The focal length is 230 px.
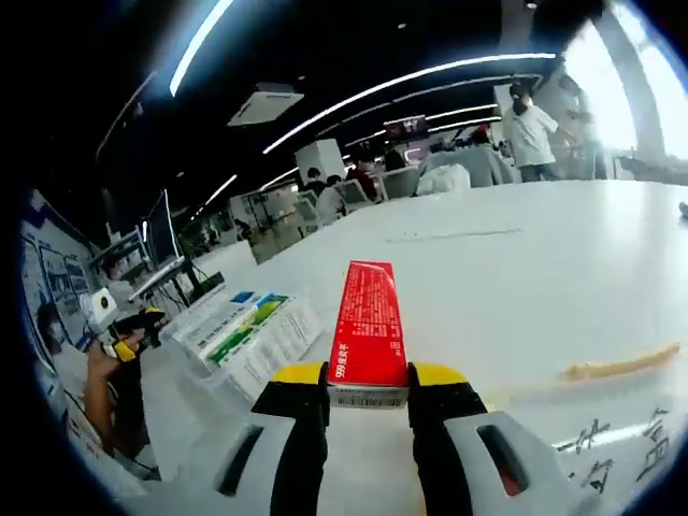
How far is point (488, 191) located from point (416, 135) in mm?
2882

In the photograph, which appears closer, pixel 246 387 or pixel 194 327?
pixel 246 387

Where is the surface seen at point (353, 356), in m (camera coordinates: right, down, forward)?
(-0.006, 0.047, 0.107)

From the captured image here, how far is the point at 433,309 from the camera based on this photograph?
0.808ft

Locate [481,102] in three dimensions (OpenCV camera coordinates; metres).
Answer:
(2.840, -3.946, 4.088)

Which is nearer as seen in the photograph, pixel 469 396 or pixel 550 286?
pixel 469 396

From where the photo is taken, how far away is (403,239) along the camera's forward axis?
20.00 inches

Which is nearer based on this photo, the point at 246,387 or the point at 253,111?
the point at 246,387

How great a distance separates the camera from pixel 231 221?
4928 mm

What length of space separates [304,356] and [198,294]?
2.890ft

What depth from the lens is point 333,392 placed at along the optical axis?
0.087 m

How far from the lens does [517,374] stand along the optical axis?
0.422 feet

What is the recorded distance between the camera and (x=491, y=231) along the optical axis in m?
0.397

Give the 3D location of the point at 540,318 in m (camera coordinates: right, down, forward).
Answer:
(0.166, 0.054, 0.166)

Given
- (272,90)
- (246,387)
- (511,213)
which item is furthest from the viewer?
(272,90)

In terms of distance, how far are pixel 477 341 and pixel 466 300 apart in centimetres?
6.8

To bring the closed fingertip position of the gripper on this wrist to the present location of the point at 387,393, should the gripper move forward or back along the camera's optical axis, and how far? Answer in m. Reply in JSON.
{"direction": "back", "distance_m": 0.039}

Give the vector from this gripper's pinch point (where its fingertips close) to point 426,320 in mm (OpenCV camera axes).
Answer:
(53, 7, 104)

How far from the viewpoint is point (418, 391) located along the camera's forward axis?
3.08 inches

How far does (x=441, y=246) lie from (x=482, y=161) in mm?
998

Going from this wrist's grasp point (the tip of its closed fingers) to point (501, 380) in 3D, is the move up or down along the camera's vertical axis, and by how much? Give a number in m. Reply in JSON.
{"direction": "down", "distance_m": 0.033}

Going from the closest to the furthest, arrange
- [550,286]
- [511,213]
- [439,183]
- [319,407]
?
1. [319,407]
2. [550,286]
3. [511,213]
4. [439,183]

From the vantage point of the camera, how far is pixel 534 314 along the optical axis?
0.175m

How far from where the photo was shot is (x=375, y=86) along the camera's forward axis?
10.822 feet

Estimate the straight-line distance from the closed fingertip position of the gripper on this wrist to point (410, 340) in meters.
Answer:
0.093

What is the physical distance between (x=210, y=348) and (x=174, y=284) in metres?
1.492

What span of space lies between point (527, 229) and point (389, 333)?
1.267 ft
